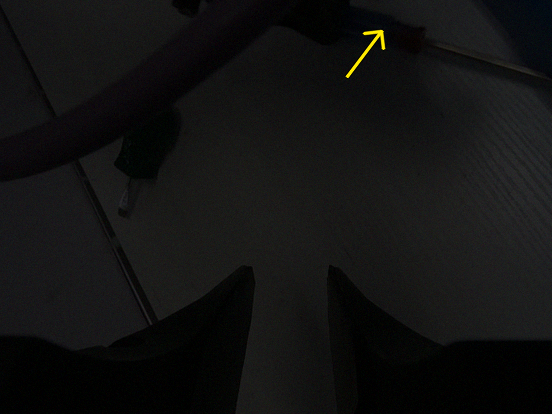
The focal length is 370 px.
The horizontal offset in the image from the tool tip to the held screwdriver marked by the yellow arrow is 4.9 cm right.
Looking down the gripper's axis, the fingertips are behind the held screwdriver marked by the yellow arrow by 14.1 cm.
